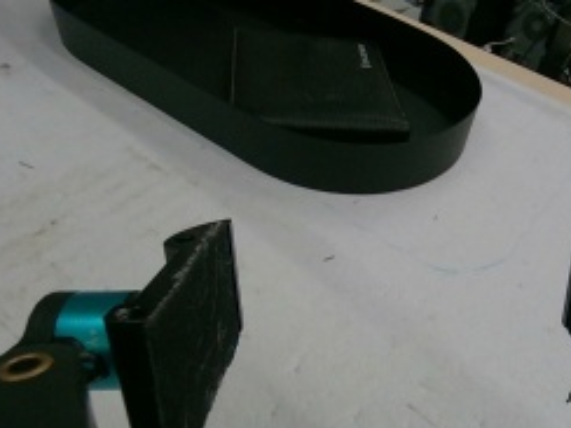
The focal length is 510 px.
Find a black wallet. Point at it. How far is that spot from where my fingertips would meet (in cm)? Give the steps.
Where the fingertips would meet: pixel (402, 309), depth: about 11.2 cm
Black wallet: pixel (312, 83), depth: about 29.4 cm
Forward = object depth - fingertip depth = 29.4 - 11.2 = 18.2 cm
Right of the fingertips: about -3.8 cm
Down from the fingertips: about -12.1 cm
Total distance = sqrt(forward^2 + right^2 + down^2) = sqrt(18.2^2 + (-3.8)^2 + (-12.1)^2) = 22.2 cm
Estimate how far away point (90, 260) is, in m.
0.21
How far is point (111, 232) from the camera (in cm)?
21.8
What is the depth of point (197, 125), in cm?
26.9
